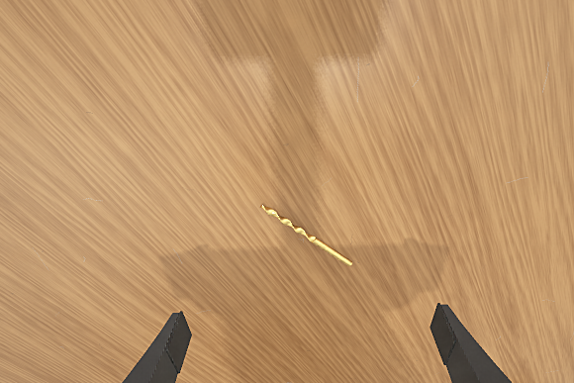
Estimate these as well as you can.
After a 4.3 inches push forward along its pointing axis, is the end effector still shy of the drill bit?
No

After a 0.96 inches push forward along its pointing axis, is the end effector still shy of pixel [90, 269]?
Yes

After a 0.83 inches push forward along its pointing axis, is the end effector still shy of pixel [469, 149]?
Yes

To get my fingers lined up with pixel [90, 269], which way and how far do I move sideways?
Maybe 4.5 inches to the left.

If the gripper were to line up with pixel [469, 149], would it shift left or right?
For pixel [469, 149], it's right.

